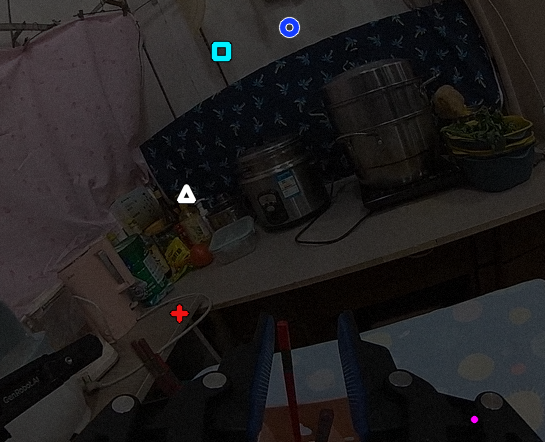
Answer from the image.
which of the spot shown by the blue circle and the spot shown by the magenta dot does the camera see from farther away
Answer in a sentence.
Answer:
Between the spot shown by the blue circle and the spot shown by the magenta dot, the greater distance from the camera belongs to the spot shown by the blue circle.
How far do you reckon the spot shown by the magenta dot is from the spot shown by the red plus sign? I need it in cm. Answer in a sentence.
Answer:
Taking depth into account, the spot shown by the magenta dot and the spot shown by the red plus sign are 71.4 cm apart.
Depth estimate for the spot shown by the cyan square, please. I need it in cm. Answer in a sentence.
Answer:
The spot shown by the cyan square is at a depth of 113.4 cm.
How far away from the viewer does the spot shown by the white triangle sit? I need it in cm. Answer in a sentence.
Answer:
The depth at the spot shown by the white triangle is 132.4 cm.
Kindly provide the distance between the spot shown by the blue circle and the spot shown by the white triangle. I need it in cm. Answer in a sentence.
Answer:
The distance of the spot shown by the blue circle from the spot shown by the white triangle is about 82.9 cm.
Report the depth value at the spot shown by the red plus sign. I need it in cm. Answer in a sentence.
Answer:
The estimated depth of the spot shown by the red plus sign from the camera is 68.8 cm.
